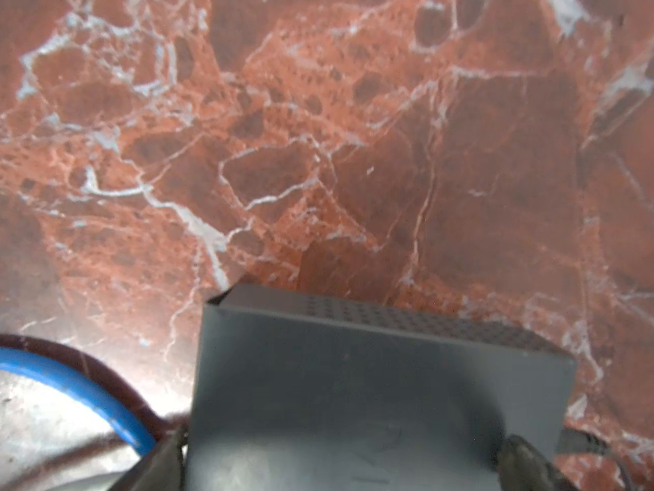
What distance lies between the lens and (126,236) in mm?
107

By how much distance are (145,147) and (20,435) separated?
0.096 meters

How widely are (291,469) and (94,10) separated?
130 mm

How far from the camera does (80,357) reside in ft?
0.363

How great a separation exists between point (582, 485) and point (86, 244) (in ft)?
0.630

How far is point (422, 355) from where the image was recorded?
8.9cm

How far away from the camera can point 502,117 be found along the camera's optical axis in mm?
108

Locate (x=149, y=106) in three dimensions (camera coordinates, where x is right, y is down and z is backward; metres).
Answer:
(-0.051, -0.038, -0.103)

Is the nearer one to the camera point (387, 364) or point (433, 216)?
point (387, 364)

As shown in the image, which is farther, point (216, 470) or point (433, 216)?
point (433, 216)

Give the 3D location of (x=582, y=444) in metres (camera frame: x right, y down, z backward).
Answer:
(0.083, 0.060, -0.106)

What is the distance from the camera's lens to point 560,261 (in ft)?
0.374

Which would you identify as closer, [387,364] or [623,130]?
[387,364]

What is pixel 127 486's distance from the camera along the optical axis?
75 millimetres

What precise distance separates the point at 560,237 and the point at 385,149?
0.066 m

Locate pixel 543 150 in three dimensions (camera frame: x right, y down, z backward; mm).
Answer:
(70, -29, -109)

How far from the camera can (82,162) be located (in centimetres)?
10.4

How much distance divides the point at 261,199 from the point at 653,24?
0.437 ft

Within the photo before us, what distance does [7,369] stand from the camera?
0.346ft

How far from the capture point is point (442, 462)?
9.2 cm

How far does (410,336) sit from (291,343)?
0.031 metres
